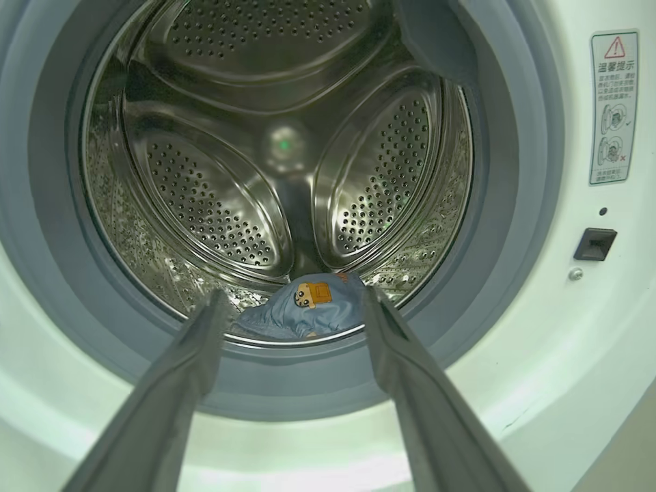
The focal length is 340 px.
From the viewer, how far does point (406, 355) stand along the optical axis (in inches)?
3.14

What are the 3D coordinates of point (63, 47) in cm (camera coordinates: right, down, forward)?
(-13.0, -9.8, 15.0)

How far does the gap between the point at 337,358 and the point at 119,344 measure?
0.569 feet

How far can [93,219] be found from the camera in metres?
0.244

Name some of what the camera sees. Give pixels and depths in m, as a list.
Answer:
- grey-blue gasket (510, 205): 0.208 m
- warning sticker (613, 106): 0.183 m
- steel drum (277, 137): 0.480 m

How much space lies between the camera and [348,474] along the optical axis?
0.287 m

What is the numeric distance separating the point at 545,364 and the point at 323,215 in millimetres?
349

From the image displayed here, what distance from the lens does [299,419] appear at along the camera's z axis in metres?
0.266

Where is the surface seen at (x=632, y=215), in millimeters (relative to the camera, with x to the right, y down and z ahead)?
(188, -19, 214)

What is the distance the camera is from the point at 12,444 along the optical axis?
0.220m

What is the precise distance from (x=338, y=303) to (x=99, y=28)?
13.68 inches

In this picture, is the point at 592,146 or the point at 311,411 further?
the point at 311,411

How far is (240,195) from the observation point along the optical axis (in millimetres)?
511

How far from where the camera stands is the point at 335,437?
0.914ft

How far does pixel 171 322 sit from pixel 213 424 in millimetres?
92

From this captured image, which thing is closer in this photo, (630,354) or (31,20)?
(31,20)

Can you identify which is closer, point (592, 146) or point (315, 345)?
point (592, 146)

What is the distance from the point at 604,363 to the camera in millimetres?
247
